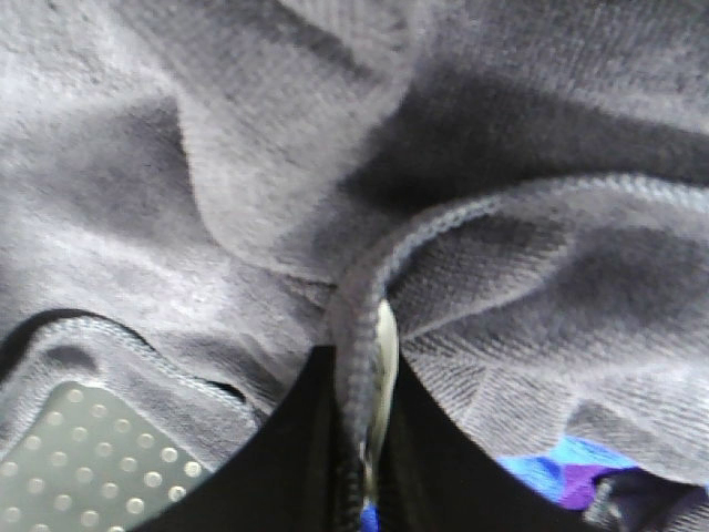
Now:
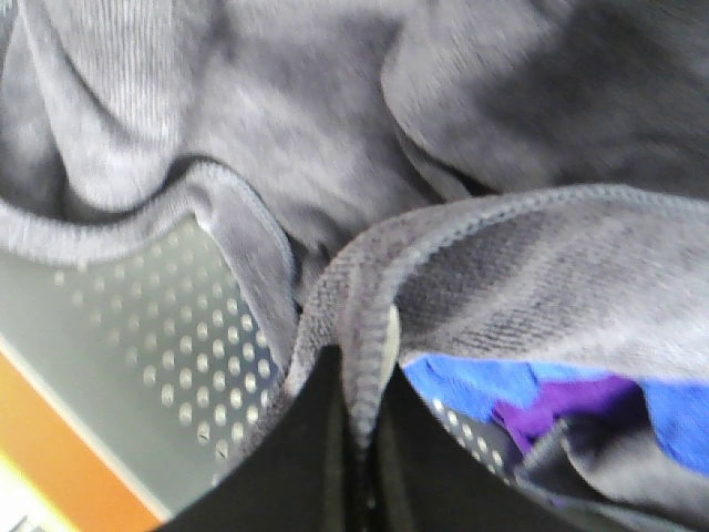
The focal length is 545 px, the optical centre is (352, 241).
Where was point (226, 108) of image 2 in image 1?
[43, 254]
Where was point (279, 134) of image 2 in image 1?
[118, 272]
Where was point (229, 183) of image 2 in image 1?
[99, 330]
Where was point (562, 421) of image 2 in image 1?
[603, 484]
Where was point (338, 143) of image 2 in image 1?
[191, 273]
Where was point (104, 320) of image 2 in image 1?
out of view
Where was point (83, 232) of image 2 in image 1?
out of view
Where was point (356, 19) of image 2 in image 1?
[135, 117]
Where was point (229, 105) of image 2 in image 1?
[45, 251]
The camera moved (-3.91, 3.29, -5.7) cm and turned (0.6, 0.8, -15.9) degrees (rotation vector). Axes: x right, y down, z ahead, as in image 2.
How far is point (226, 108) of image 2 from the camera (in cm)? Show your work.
Match in image 1: (43, 254)
Lens distortion: small
Without the rotation = (43, 254) rotated by (-0.6, -0.8, 15.9) degrees = (41, 173)
Parallax in x = 41 - 226 = -185 px
Pixels from centre = 41 - 352 = -311 px
Depth = (focal length × move right - pixels from centre × move ahead) / parallax = (545 × (-3.91) - (-311) × (-5.7)) / (-185) = (-2130.95 - 1772.7) / (-185) = -3903.65 / (-185) = 21.1 cm
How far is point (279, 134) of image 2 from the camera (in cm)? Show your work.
Match in image 1: (118, 272)
Lens distortion: small
Without the rotation = (118, 272) rotated by (-0.6, -0.8, 15.9) degrees = (109, 211)
Parallax in x = 109 - 279 = -170 px
Pixels from centre = 109 - 352 = -243 px
Depth = (focal length × move right - pixels from centre × move ahead) / parallax = (545 × (-3.91) - (-243) × (-5.7)) / (-170) = (-2130.95 - 1385.1) / (-170) = -3516.05 / (-170) = 20.7 cm
